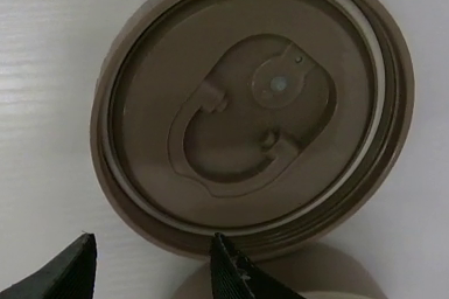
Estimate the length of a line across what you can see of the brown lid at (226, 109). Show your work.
Real size ~ 11.7 cm
Edge pixels: (95, 109), (411, 109)
Apparent size = 411 - 95 = 316 px
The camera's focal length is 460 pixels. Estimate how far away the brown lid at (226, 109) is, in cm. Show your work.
Depth = focal length * real size / apparent size = 460 * 11.7 / 316 = 17.0 cm
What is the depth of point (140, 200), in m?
0.184
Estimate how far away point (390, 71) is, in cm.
16.7
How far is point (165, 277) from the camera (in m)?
0.220
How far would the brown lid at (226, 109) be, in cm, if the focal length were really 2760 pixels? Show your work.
Depth = focal length * real size / apparent size = 2760 * 11.7 / 316 = 102.2 cm
